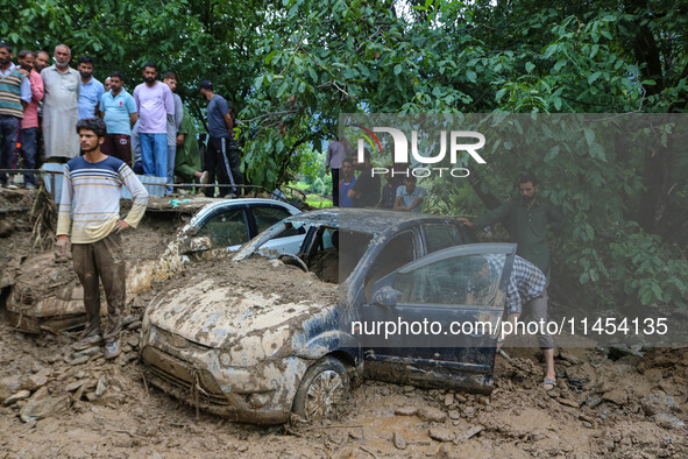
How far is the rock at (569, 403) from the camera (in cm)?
410.5
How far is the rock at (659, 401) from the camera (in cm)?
406.6
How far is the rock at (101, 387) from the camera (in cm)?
391.7
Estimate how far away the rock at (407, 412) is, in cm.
389.8
